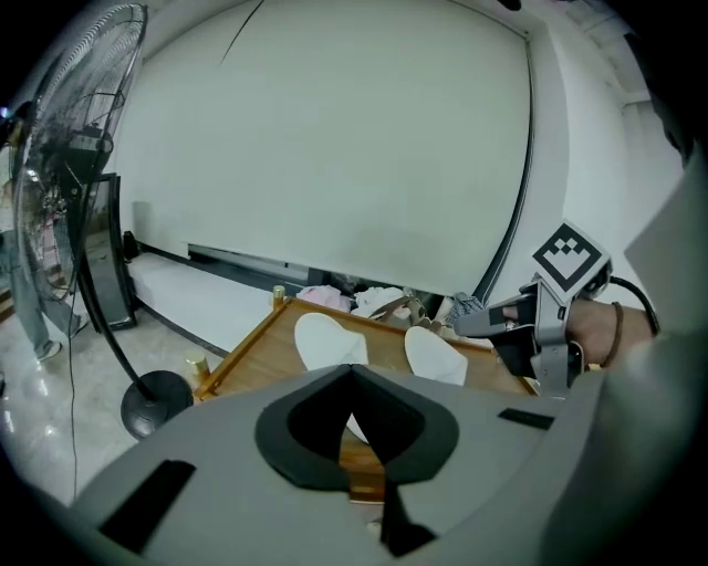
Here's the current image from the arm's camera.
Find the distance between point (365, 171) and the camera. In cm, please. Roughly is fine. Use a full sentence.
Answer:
The range from the camera to point (365, 171) is 57 centimetres.
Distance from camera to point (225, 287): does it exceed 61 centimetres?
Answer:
yes
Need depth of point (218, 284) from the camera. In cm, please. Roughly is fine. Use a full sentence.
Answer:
Measured from the camera, point (218, 284) is 84 centimetres away.
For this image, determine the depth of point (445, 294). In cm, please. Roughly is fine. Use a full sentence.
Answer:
Measured from the camera, point (445, 294) is 81 centimetres away.
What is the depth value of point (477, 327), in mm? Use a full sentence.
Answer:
Looking through the camera, point (477, 327) is about 169 millimetres away.
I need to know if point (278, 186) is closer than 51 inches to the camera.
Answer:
yes
